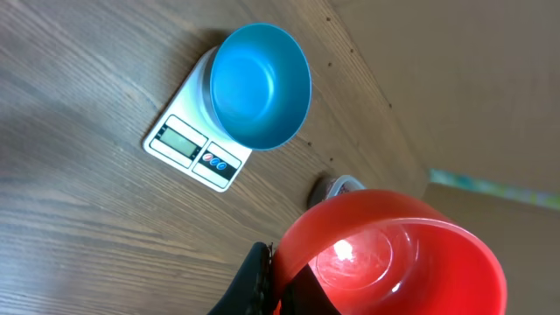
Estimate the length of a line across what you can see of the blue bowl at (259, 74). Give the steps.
Actual span ≈ 16.7 cm
Edge pixels: (260, 23), (260, 150)
Span in the image = 150 - 23 = 127 px
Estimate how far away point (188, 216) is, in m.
0.46
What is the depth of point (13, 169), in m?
0.31
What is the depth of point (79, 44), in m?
0.33
